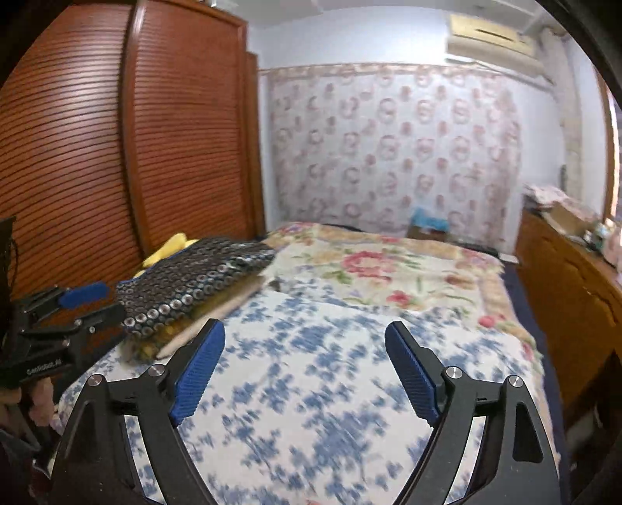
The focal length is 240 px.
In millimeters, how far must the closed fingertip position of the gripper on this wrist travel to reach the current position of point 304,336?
243

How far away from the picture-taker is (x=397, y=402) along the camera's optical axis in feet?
0.78

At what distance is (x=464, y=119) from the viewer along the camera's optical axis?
133.3cm

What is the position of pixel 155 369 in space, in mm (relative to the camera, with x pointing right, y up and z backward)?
(-57, -43, -71)

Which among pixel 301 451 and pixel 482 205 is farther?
pixel 482 205

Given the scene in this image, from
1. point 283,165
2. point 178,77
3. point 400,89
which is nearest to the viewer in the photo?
point 178,77

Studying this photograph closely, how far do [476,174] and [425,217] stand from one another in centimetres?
58.2

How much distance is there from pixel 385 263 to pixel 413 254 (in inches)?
7.69

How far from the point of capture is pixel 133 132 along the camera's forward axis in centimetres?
61.3

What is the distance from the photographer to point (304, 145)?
1973 mm

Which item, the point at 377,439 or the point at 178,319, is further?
the point at 178,319

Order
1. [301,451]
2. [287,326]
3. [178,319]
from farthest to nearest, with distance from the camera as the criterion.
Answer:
[287,326] > [178,319] > [301,451]

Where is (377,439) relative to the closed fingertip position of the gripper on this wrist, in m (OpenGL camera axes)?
(0.079, -0.163, -0.069)

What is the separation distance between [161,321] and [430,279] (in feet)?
3.31

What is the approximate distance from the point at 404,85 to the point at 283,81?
1.06 meters

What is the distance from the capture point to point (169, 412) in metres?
0.06

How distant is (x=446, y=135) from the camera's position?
1.47m

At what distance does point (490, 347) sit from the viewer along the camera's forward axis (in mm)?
281

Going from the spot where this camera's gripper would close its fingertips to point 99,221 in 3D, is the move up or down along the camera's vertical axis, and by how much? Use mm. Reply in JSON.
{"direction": "up", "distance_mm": 163}

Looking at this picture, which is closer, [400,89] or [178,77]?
[178,77]

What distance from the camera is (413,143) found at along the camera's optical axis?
1.62 m

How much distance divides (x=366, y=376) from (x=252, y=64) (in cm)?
243.8

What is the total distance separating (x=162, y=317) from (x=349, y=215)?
6.399 ft

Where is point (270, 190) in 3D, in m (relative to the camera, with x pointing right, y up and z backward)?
(-0.333, 0.656, -2.275)

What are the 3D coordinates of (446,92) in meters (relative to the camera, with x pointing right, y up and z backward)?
(1.117, 1.293, -1.299)

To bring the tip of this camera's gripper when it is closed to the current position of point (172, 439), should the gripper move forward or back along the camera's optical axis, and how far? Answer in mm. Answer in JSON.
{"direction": "back", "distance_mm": 84}

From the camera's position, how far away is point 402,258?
1.15 meters
